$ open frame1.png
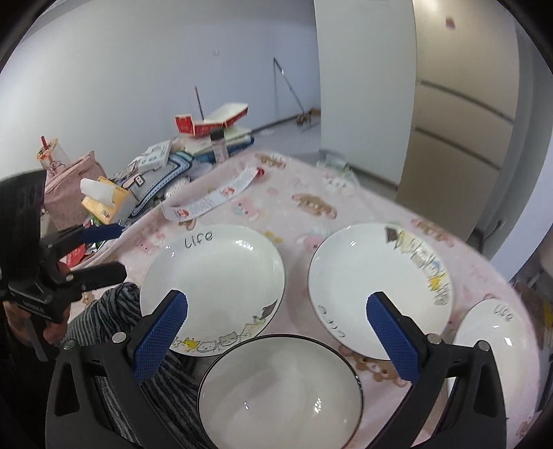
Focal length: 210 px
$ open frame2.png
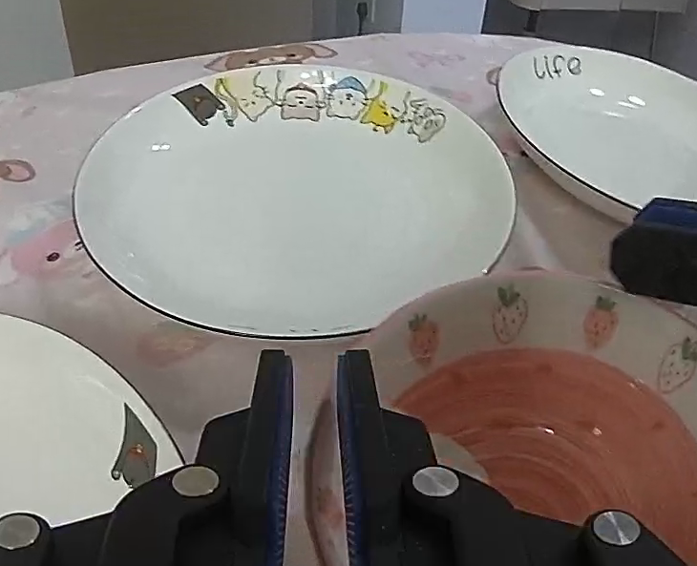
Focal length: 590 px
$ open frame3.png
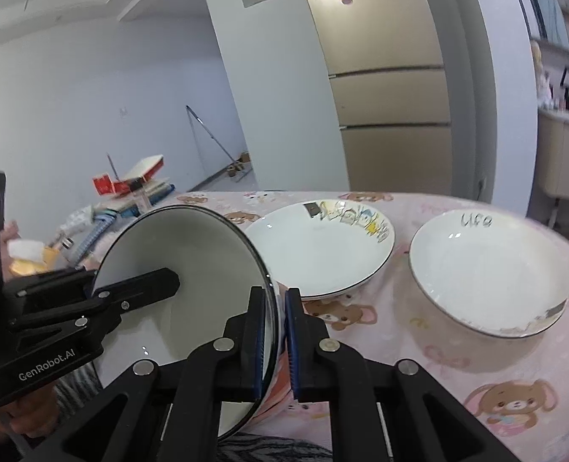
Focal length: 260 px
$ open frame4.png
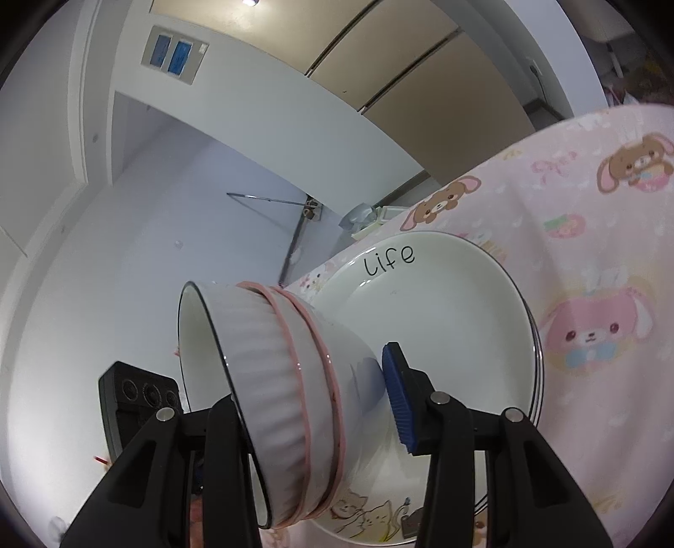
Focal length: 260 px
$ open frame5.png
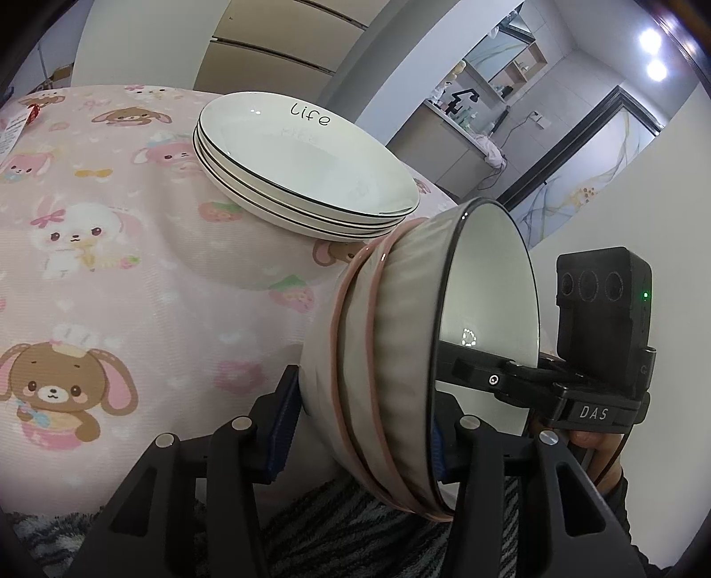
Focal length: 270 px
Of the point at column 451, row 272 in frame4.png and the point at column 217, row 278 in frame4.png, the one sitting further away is the point at column 217, row 278 in frame4.png.
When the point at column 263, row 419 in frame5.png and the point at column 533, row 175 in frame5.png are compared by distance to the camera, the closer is the point at column 263, row 419 in frame5.png.
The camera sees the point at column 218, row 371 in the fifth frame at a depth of 12 centimetres.
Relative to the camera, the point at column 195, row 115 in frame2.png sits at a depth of 32 centimetres.
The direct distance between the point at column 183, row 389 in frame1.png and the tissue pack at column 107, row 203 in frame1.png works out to 39 centimetres.
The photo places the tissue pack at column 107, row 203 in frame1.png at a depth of 34 centimetres.
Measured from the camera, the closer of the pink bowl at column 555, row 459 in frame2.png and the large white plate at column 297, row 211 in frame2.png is the pink bowl.
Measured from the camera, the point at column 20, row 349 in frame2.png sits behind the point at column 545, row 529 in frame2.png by 11 centimetres.
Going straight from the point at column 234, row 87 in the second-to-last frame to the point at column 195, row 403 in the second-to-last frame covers 171 centimetres.
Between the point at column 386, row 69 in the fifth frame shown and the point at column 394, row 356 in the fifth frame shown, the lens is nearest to the point at column 394, row 356 in the fifth frame shown.
